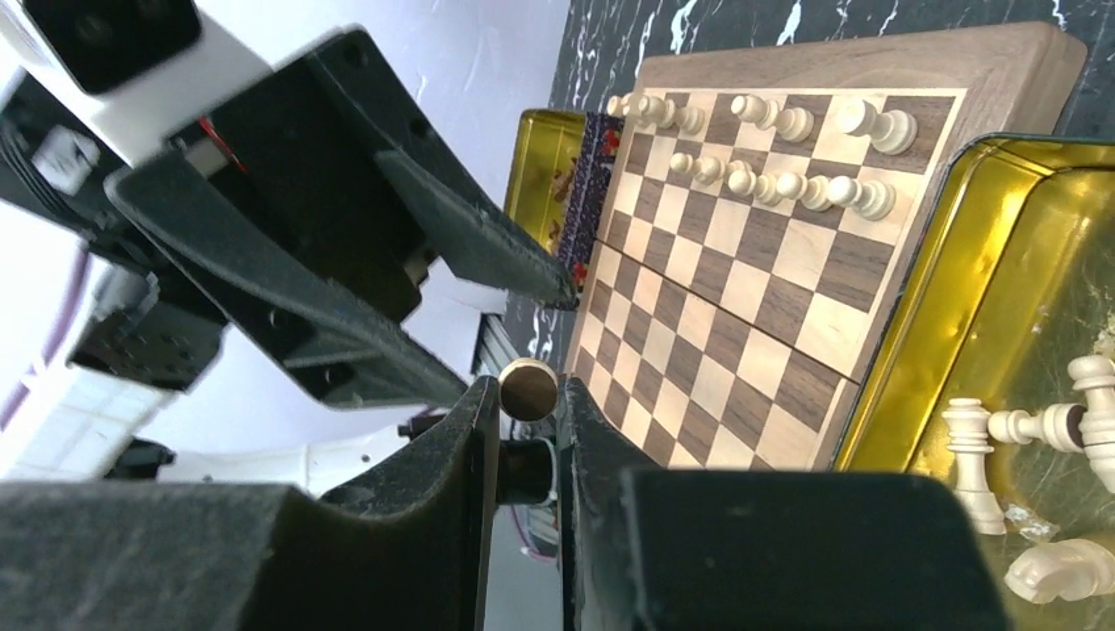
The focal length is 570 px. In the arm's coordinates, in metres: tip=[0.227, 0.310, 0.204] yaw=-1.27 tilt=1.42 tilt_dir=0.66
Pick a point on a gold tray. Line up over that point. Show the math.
Gold tray: at (1009, 301)
Spot straight below the gripper: (944, 418)
Error right in the picture ≈ 0.025 m
Error up in the picture ≈ 0.040 m
Picture right, in the arm's axes = (cos(yaw), sin(yaw)) = (cos(-1.27), sin(-1.27)) = (0.296, -0.955)
Picture up, in the arm's axes = (-sin(yaw), cos(yaw)) = (0.955, 0.296)
Move = error right × picture right + error up × picture up = 0.025 × (0.296, -0.955) + 0.040 × (0.955, 0.296) = (0.046, -0.012) m
New position = tip + move = (0.227, 0.310) + (0.046, -0.012) = (0.273, 0.298) m
Distance to move = √(0.046² + (-0.012)²) = 0.048 m
Lined up before moving (within 0.02 m)? 0.048 ≥ 0.02, so no
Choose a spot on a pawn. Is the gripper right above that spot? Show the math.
Pawn: at (861, 196)
Spot straight below the gripper: (944, 418)
Error right in the picture ≈ -0.001 m
Error up in the picture ≈ 0.090 m
Picture right, in the arm's axes = (cos(yaw), sin(yaw)) = (cos(-1.27), sin(-1.27)) = (0.296, -0.955)
Picture up, in the arm's axes = (-sin(yaw), cos(yaw)) = (0.955, 0.296)
Move = error right × picture right + error up × picture up = -0.001 × (0.296, -0.955) + 0.090 × (0.955, 0.296) = (0.086, 0.028) m
New position = tip + move = (0.227, 0.310) + (0.086, 0.028) = (0.313, 0.338) m
Distance to move = √(0.086² + 0.028²) = 0.090 m
Lined up (within 0.02 m)? 0.090 ≥ 0.02, so no
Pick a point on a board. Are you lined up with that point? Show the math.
Board: at (784, 272)
Spot straight below the gripper: (944, 418)
Error right in the picture ≈ -0.059 m
Error up in the picture ≈ 0.080 m
Picture right, in the arm's axes = (cos(yaw), sin(yaw)) = (cos(-1.27), sin(-1.27)) = (0.296, -0.955)
Picture up, in the arm's axes = (-sin(yaw), cos(yaw)) = (0.955, 0.296)
Move = error right × picture right + error up × picture up = -0.059 × (0.296, -0.955) + 0.080 × (0.955, 0.296) = (0.059, 0.080) m
New position = tip + move = (0.227, 0.310) + (0.059, 0.080) = (0.286, 0.390) m
Distance to move = √(0.059² + 0.080²) = 0.099 m
Lined up (within 0.02 m)? 0.099 ≥ 0.02, so no
